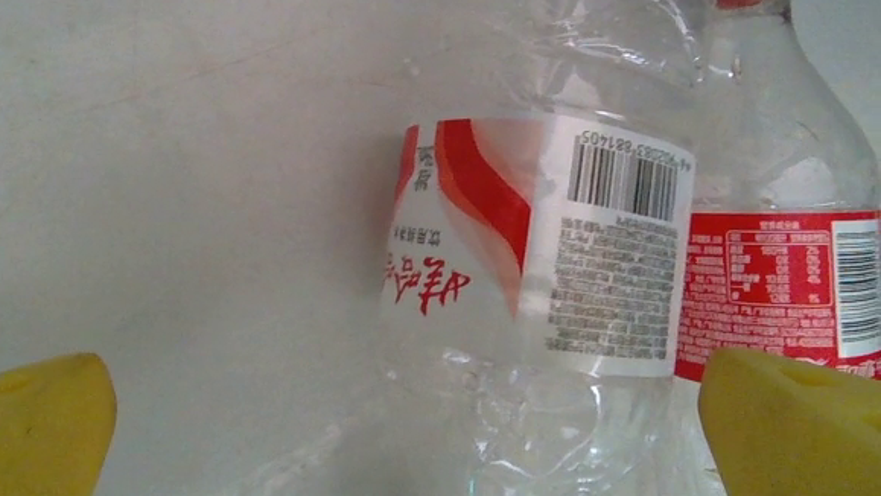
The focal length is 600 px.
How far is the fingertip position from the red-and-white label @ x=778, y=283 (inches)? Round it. 4 in
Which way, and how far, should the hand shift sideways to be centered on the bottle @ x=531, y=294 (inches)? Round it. 1 in to the right
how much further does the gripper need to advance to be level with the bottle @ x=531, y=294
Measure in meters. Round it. 0.02 m
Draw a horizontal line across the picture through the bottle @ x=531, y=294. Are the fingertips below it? yes
